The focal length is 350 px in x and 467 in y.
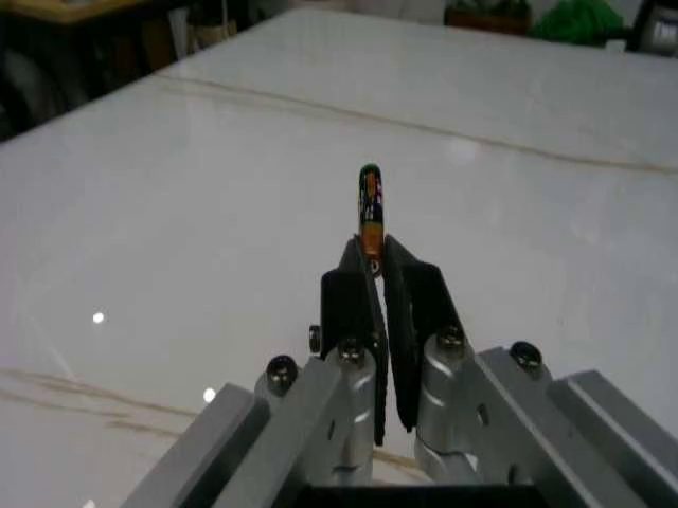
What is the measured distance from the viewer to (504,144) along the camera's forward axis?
13.26 inches

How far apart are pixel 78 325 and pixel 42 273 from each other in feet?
0.213

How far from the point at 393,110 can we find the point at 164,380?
1.037 ft

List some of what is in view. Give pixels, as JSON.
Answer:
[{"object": "battery", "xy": [369, 215]}]

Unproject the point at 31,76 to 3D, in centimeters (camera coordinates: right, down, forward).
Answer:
(-142.2, -63.6, 160.0)

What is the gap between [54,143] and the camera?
0.386 m

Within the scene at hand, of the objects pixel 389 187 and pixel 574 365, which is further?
pixel 389 187

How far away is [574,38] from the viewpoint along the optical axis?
56.58 inches

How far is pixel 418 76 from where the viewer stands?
0.460 meters

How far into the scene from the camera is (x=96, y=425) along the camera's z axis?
174 mm

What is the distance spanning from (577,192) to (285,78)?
0.359m

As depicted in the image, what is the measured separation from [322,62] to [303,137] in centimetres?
18.8

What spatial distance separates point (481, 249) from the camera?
0.243 m

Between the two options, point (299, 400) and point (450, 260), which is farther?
point (450, 260)

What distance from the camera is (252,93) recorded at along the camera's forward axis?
0.443 metres

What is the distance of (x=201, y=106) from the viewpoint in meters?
0.428

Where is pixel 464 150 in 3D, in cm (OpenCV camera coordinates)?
(12.6, -7.7, 33.2)

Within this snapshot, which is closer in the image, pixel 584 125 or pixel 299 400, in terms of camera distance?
pixel 299 400
